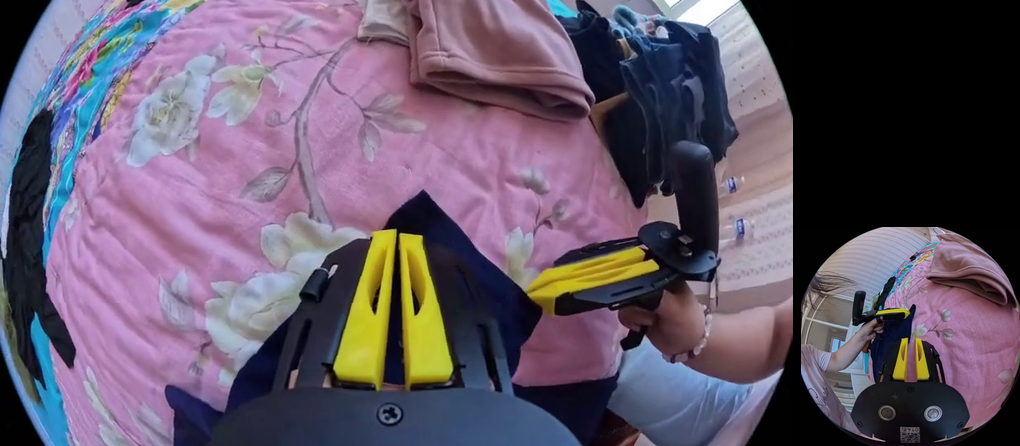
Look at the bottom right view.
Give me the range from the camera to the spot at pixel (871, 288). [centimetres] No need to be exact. Approximately 105 centimetres.
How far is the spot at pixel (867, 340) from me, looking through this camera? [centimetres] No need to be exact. Maybe 20 centimetres.
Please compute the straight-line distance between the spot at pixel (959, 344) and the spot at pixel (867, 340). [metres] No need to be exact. Straight line: 0.27 metres.
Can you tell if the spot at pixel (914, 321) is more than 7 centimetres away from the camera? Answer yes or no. yes
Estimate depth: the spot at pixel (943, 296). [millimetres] Maybe 122 millimetres.
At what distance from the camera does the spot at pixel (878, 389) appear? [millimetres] 41 millimetres.
